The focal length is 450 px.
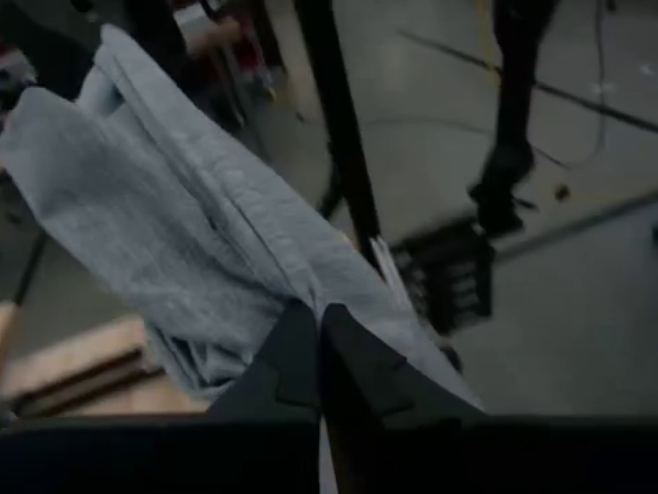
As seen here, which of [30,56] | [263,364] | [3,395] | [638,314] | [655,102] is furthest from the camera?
[655,102]

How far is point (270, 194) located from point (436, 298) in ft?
2.52

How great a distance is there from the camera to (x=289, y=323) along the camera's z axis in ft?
0.30

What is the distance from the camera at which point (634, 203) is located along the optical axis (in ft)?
6.87

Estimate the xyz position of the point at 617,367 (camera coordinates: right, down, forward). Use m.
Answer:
(0.947, 0.396, 1.536)

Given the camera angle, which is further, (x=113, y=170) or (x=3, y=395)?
(x=3, y=395)

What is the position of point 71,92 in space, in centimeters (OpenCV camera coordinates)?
(-12.5, -7.5, 20.5)

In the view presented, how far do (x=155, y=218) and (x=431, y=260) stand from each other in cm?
73.3

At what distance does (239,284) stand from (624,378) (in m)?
1.74

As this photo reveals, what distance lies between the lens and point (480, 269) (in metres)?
0.85

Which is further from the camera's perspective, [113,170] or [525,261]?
[525,261]

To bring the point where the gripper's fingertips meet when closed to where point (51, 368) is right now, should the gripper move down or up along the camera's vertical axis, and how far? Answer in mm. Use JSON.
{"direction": "down", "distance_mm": 224}

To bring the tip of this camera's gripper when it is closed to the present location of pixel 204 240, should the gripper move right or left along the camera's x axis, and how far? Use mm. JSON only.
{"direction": "left", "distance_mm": 33}

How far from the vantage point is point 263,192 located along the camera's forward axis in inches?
4.47

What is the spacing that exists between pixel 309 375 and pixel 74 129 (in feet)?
0.33

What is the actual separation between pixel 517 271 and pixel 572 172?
2.579 ft

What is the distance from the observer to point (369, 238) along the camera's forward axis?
748mm

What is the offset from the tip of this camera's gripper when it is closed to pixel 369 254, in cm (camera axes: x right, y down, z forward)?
(6.7, -0.7, 66.1)

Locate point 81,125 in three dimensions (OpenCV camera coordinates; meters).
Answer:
(-0.070, -0.034, 0.119)

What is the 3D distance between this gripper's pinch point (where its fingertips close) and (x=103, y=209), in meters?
0.07

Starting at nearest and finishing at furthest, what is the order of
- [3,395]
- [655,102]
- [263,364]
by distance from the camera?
[263,364] → [3,395] → [655,102]

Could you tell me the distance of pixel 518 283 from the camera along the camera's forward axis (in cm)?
188.9

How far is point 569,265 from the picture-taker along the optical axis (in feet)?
6.27

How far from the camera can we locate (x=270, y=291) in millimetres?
108

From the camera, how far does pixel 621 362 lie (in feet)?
5.07

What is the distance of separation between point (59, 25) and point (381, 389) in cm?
21.2

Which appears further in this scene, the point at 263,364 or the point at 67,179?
the point at 67,179
